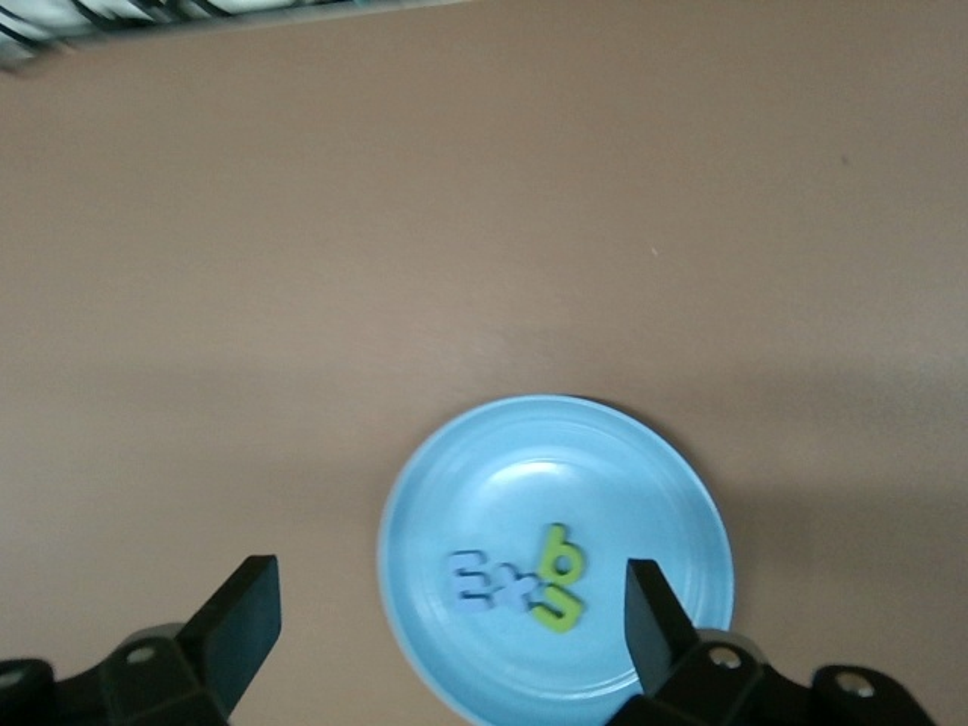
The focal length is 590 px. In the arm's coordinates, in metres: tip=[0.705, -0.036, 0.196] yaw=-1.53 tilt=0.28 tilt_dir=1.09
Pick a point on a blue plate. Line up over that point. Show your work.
Blue plate: pixel (519, 513)
Where the gripper would land: (550, 489)
Error right in the picture: about -0.020 m
Error up in the picture: about -0.015 m
Picture right, in the arm's axes = (cos(yaw), sin(yaw)) = (cos(-1.53), sin(-1.53)) = (0.041, -0.999)
Picture up, in the arm's axes = (-sin(yaw), cos(yaw)) = (0.999, 0.041)
Move = error right * picture right + error up * picture up = -0.020 * (0.041, -0.999) + (-0.015) * (0.999, 0.041) = (-0.016, 0.019) m
Target = tip + move = (0.705, -0.036) + (-0.016, 0.019) = (0.689, -0.017) m
Length of the move = sqrt((-0.016)^2 + 0.019^2) = 0.025 m
Lined up already (within 0.02 m)? 0.025 >= 0.02, so no
